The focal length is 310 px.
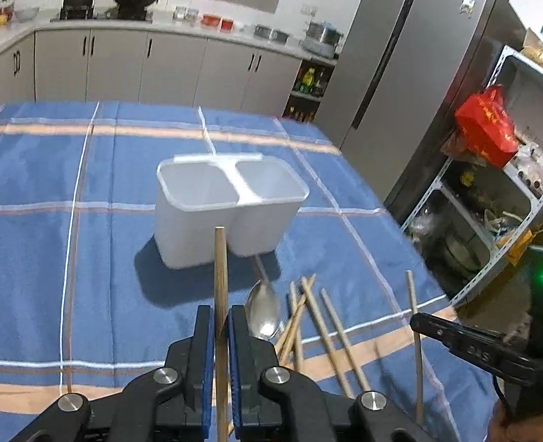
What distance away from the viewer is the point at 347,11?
2.48 meters

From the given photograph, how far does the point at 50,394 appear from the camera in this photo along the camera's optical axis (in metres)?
0.17

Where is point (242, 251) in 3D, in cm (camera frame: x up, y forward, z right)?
(-3.4, 34.4, -3.3)

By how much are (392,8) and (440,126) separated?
2.484 feet

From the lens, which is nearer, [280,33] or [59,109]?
[59,109]

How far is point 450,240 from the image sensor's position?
159.9cm

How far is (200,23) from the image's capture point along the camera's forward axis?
202.3 cm

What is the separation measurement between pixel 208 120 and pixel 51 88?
1.81 meters

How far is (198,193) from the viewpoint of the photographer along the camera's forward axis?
330 mm

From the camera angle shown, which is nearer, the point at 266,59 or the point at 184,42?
the point at 184,42

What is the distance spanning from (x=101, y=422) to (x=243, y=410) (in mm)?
36

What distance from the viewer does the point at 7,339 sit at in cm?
17.8

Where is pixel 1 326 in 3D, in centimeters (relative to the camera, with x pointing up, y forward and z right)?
(-9.3, 18.2, -23.4)

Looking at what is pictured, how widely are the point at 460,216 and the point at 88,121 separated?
186.9cm

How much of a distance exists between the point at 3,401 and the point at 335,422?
9.97 inches

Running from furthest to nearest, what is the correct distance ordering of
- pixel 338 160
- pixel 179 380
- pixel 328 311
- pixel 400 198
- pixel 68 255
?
1. pixel 400 198
2. pixel 338 160
3. pixel 328 311
4. pixel 68 255
5. pixel 179 380

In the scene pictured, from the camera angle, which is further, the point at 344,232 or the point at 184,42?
the point at 184,42

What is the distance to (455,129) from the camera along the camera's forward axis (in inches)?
52.22

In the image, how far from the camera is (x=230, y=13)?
7.107ft

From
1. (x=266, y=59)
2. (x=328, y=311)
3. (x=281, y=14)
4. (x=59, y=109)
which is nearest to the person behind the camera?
(x=328, y=311)

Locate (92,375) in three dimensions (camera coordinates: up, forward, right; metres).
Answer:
(-0.126, 0.197, -0.141)

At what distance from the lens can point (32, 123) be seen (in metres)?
0.41

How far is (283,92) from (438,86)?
1.36 metres
